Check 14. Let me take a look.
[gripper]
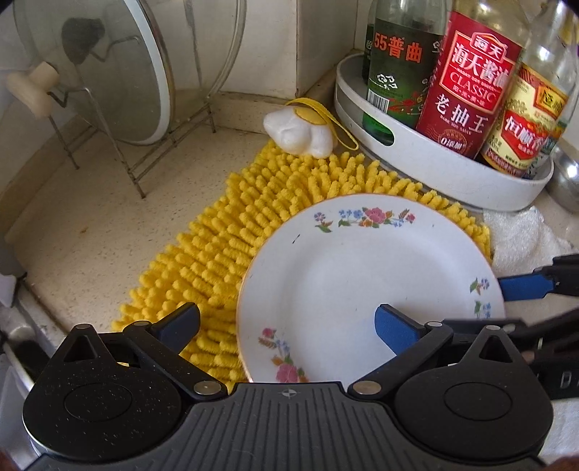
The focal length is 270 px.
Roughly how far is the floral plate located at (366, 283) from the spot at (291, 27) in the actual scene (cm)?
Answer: approx. 22.6 cm
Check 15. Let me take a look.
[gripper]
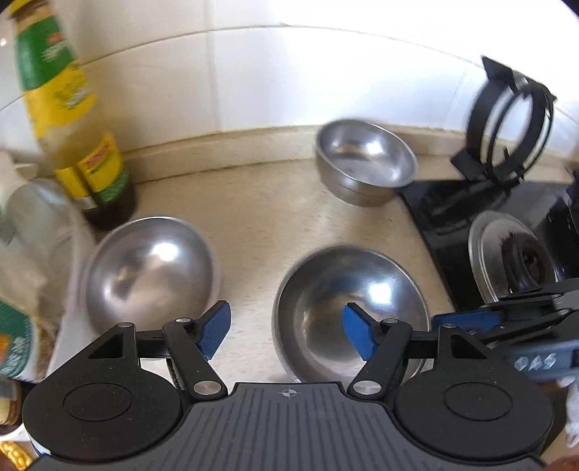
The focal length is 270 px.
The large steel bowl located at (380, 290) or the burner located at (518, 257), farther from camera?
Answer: the burner
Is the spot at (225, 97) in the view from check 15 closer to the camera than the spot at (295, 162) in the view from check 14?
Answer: no
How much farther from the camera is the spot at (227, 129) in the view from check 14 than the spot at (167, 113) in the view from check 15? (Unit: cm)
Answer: 4.3 cm
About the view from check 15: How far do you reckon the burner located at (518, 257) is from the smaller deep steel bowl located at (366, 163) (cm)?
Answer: approx. 22.5 cm
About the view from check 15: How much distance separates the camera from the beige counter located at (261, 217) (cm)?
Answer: approx. 28.2 cm
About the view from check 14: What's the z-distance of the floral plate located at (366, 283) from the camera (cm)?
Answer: approx. 16.6 cm
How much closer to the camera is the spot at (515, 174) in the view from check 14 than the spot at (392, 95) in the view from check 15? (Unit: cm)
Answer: 11.2 cm
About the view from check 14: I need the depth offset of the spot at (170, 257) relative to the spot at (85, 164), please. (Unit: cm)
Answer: approx. -9.8 cm
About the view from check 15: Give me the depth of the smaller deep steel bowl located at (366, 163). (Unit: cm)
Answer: approx. 30.5 cm
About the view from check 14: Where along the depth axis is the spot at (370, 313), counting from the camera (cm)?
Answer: approx. 15.6 cm
